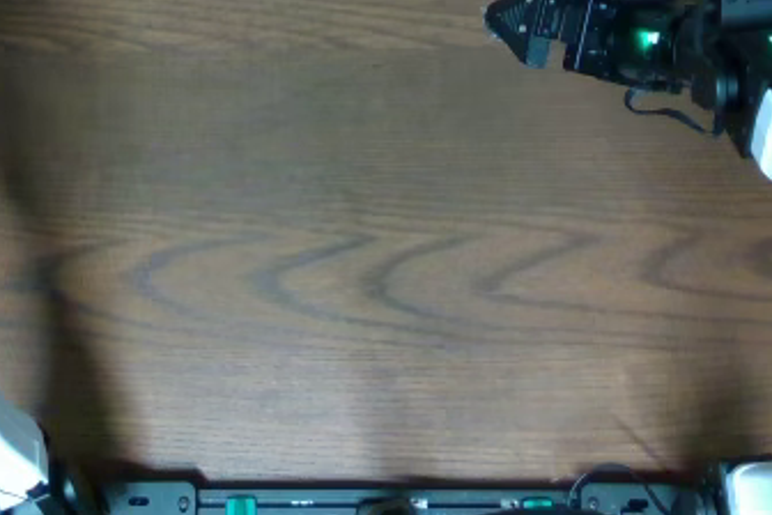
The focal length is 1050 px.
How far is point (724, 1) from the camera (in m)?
0.631
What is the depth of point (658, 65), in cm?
70.3
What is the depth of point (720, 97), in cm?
59.8
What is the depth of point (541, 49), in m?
0.740
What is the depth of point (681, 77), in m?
0.692
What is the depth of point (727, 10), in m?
0.632
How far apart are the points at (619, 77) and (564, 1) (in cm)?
6.9
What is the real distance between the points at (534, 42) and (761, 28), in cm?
15.2
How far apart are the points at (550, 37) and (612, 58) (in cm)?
4.5
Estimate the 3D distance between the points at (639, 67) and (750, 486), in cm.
27.5
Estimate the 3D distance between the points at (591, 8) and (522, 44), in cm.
5.4
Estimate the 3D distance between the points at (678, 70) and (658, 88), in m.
0.086
